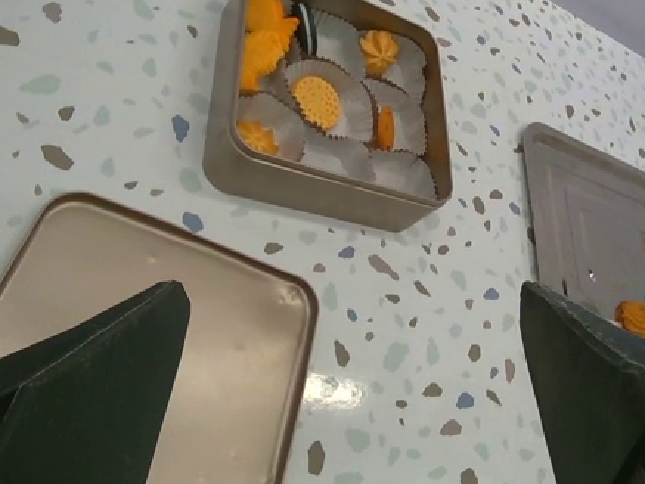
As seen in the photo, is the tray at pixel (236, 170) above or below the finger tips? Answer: Above.
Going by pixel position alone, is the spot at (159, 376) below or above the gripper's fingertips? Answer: Below.
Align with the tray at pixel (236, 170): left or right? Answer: Left!
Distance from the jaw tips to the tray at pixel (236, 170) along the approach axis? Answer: Approx. 18.9 centimetres.
